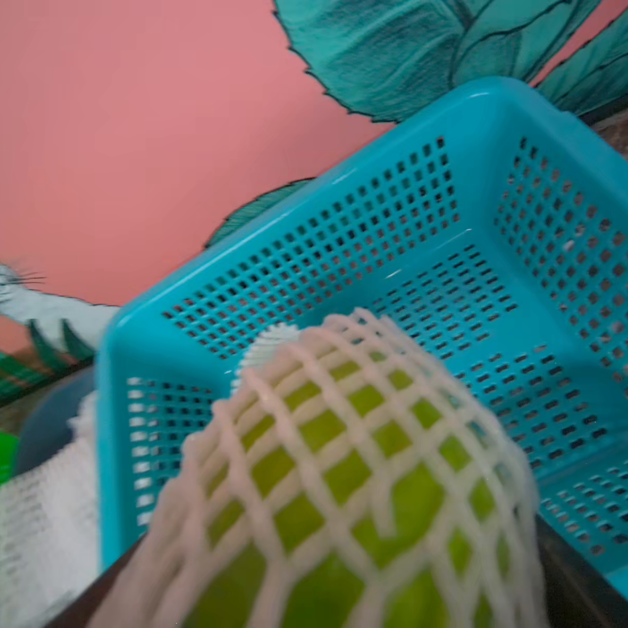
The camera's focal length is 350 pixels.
Prompt: I need the approach-axis distance from the fingertips to the blue basket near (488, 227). (in centimeters)
Response: 24.1

Prompt: what's the in-plane offset to the blue basket from the tool tip's line
(in centimeters)
Response: right: 12.3; up: 2.1

